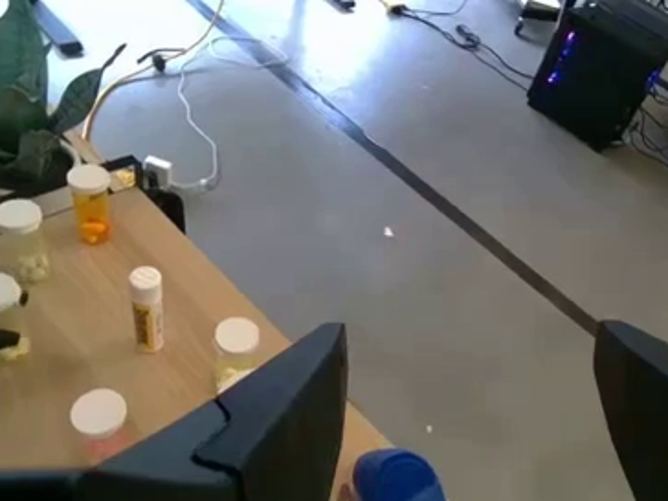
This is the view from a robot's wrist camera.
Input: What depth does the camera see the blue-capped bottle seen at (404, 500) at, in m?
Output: 0.296
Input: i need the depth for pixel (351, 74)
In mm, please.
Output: 2697
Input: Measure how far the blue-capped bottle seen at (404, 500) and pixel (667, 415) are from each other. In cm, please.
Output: 24.3
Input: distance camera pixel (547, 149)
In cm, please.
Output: 256.9
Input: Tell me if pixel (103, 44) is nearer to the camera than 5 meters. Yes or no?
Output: yes
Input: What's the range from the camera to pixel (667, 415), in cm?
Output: 7.5
